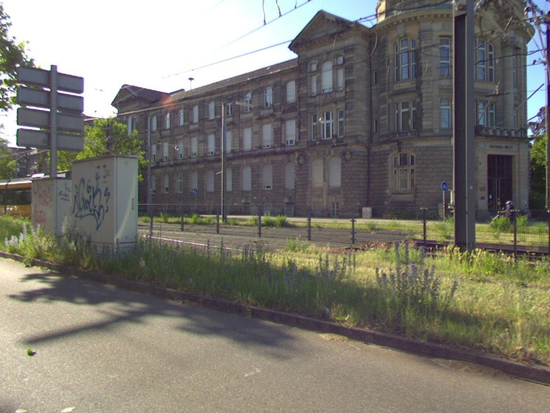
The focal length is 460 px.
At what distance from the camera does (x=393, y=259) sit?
32.8 feet

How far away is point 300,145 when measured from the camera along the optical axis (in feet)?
151

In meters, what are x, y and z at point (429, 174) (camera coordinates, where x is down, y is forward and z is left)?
(-2.64, 37.89, -12.99)

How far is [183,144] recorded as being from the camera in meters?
62.8

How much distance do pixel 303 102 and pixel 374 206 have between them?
12731 mm

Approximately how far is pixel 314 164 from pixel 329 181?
2667 millimetres

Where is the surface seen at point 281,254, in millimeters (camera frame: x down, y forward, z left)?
(1138, 11128, -163)

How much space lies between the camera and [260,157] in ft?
169

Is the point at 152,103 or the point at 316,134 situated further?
the point at 152,103

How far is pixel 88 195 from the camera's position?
973 cm

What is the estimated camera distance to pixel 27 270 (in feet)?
31.4

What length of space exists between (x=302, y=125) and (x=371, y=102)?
7432mm

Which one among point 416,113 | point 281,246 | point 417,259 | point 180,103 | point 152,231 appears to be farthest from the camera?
point 180,103

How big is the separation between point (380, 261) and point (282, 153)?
131 feet

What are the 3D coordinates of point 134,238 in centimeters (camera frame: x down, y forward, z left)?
(61, 926, 280)

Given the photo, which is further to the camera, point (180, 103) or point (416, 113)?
point (180, 103)

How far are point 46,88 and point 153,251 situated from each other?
7708 millimetres

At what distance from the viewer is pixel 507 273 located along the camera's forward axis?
807 cm

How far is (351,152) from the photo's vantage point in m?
41.4

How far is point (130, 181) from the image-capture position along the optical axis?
30.1ft

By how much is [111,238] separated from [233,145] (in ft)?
154

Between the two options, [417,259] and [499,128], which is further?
[499,128]

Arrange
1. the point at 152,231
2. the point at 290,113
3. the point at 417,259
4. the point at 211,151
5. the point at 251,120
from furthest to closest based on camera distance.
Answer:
the point at 211,151, the point at 251,120, the point at 290,113, the point at 152,231, the point at 417,259
